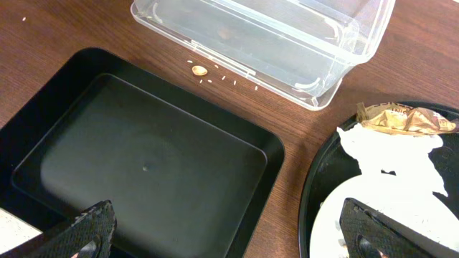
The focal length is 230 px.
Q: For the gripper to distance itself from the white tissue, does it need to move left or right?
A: left
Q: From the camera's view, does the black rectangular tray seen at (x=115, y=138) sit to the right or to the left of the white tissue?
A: left
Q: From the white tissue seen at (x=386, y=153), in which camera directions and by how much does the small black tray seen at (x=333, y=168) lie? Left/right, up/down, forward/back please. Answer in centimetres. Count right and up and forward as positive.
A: [-5.4, -2.0, +1.7]
